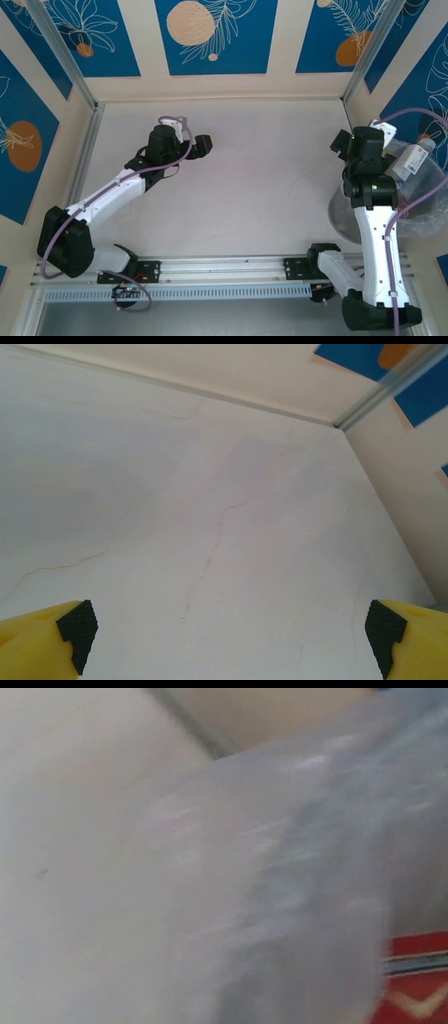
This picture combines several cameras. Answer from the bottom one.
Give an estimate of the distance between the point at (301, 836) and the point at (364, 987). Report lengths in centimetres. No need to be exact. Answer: 6 cm
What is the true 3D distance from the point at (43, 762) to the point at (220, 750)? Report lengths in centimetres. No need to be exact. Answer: 14 cm
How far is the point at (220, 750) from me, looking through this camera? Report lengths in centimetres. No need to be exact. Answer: 54 cm
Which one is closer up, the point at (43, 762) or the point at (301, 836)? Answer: the point at (301, 836)
